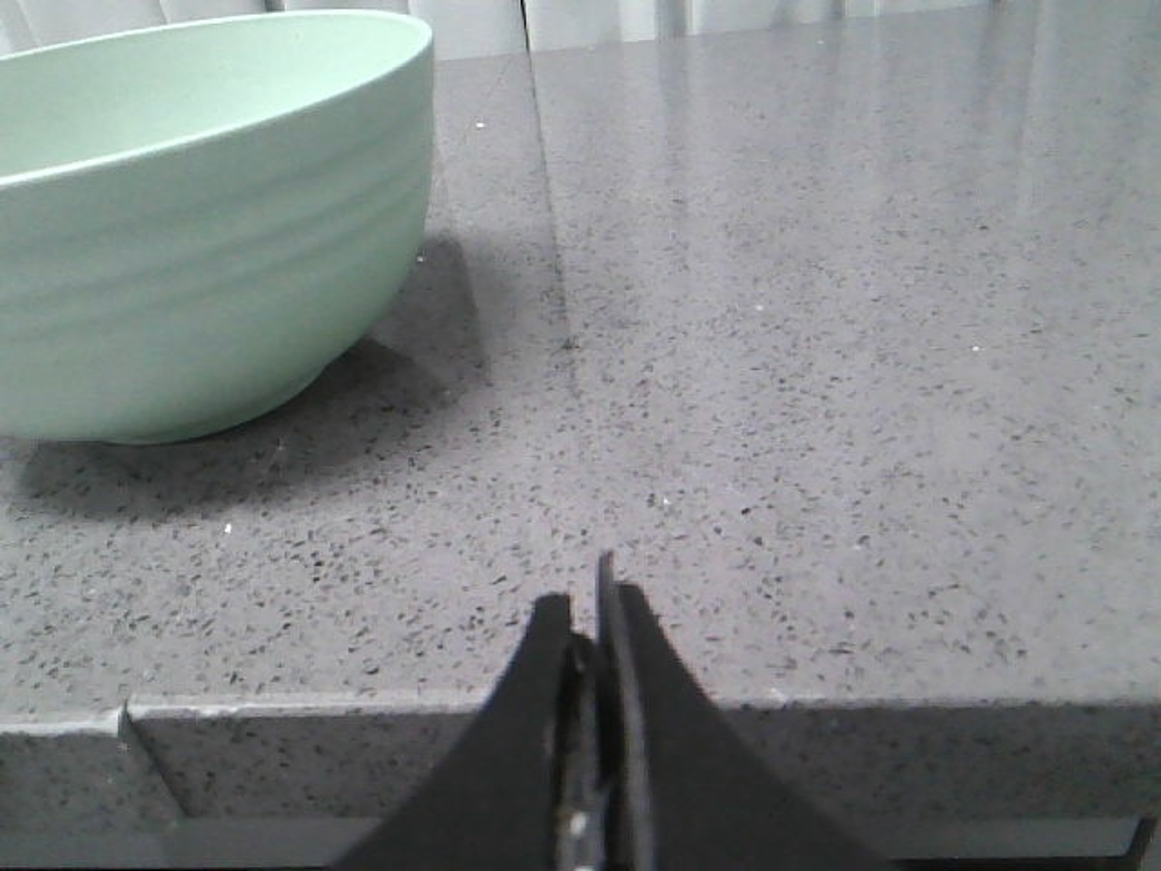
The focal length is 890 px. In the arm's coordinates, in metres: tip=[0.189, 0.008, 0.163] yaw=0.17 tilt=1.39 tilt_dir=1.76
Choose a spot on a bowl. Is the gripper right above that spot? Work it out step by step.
Bowl: at (198, 218)
Spot straight below the gripper: below the image
Offset right in the image ≈ -0.082 m
Offset up in the image ≈ 0.109 m
Image right, in the arm's axes = (cos(yaw), sin(yaw)) = (cos(0.17), sin(0.17)) = (0.986, 0.169)
Image up, in the arm's axes = (-sin(yaw), cos(yaw)) = (-0.169, 0.986)
Move = offset right × image right + offset up × image up = -0.082 × (0.986, 0.169) + 0.109 × (-0.169, 0.986) = (-0.099, 0.094) m
Goal = tip + move = (0.189, 0.008) + (-0.099, 0.094) = (0.090, 0.102) m
Distance to move = √((-0.099)² + 0.094²) = 0.137 m
Lined up (within 0.02 m)? 0.137 ≥ 0.02, so no
